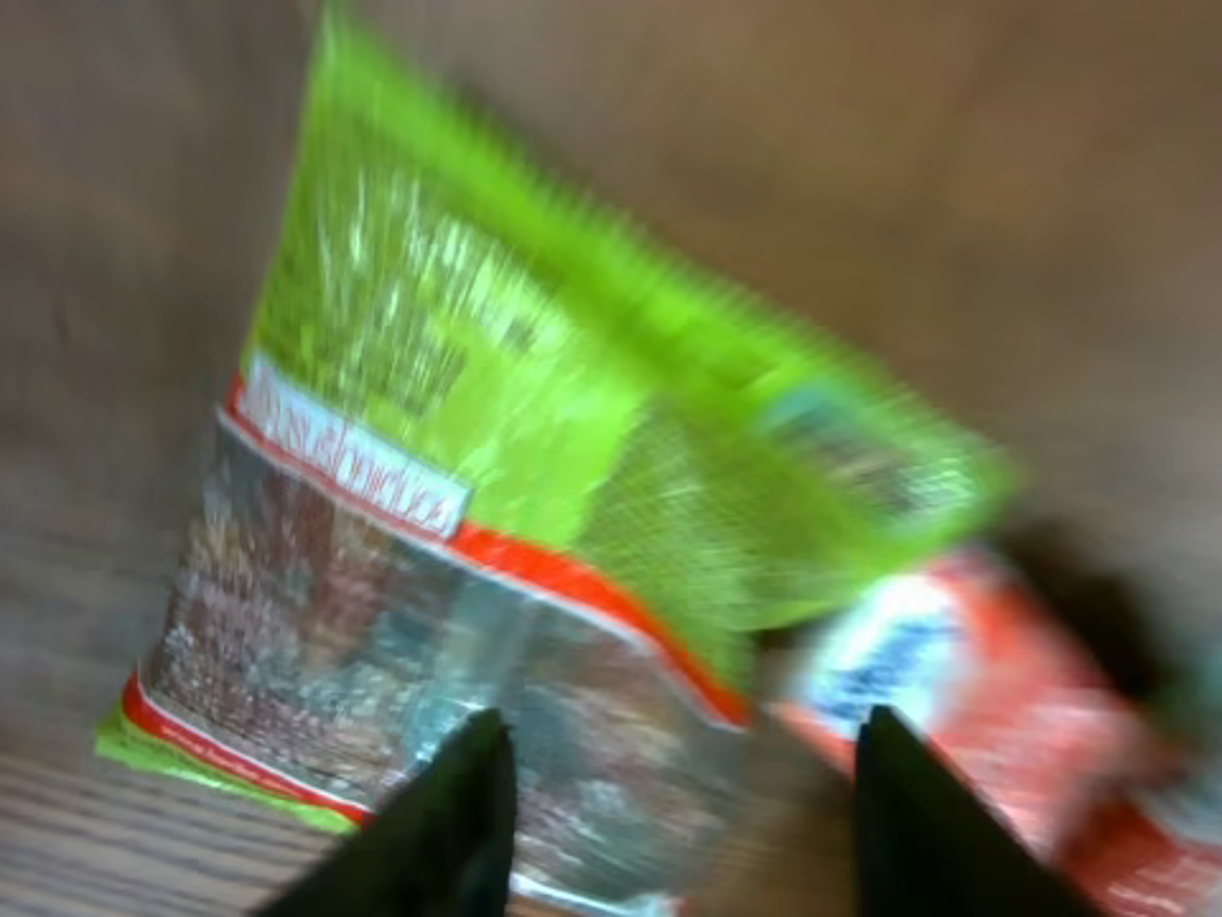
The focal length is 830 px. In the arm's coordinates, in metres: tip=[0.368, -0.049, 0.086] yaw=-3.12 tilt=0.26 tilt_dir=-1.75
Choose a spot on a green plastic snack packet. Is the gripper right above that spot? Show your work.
Green plastic snack packet: pixel (566, 472)
Going straight down, the gripper lands at: (669, 601)
Gap right in the picture ≈ -0.018 m
Gap up in the picture ≈ 0.022 m
Picture right, in the arm's axes = (cos(yaw), sin(yaw)) = (cos(-3.12), sin(-3.12)) = (-1.000, -0.022)
Picture up, in the arm's axes = (-sin(yaw), cos(yaw)) = (0.022, -1.000)
Move = gap right × picture right + gap up × picture up = -0.018 × (-1.000, -0.022) + 0.022 × (0.022, -1.000) = (0.018, -0.022) m
Target = tip + move = (0.368, -0.049) + (0.018, -0.022) = (0.386, -0.071) m
Length of the move = √(0.018² + (-0.022)²) = 0.028 m
Lined up (within 0.02 m)? 0.028 ≥ 0.02, so no
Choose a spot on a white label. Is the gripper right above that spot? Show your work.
White label: pixel (322, 441)
Going straight down, the gripper lands at: (669, 601)
Gap right in the picture ≈ -0.061 m
Gap up in the picture ≈ 0.026 m
Picture right, in the arm's axes = (cos(yaw), sin(yaw)) = (cos(-3.12), sin(-3.12)) = (-1.000, -0.022)
Picture up, in the arm's axes = (-sin(yaw), cos(yaw)) = (0.022, -1.000)
Move = gap right × picture right + gap up × picture up = -0.061 × (-1.000, -0.022) + 0.026 × (0.022, -1.000) = (0.062, -0.025) m
Target = tip + move = (0.368, -0.049) + (0.062, -0.025) = (0.430, -0.074) m
Length of the move = √(0.062² + (-0.025)²) = 0.067 m
Lined up (within 0.02 m)? 0.067 ≥ 0.02, so no
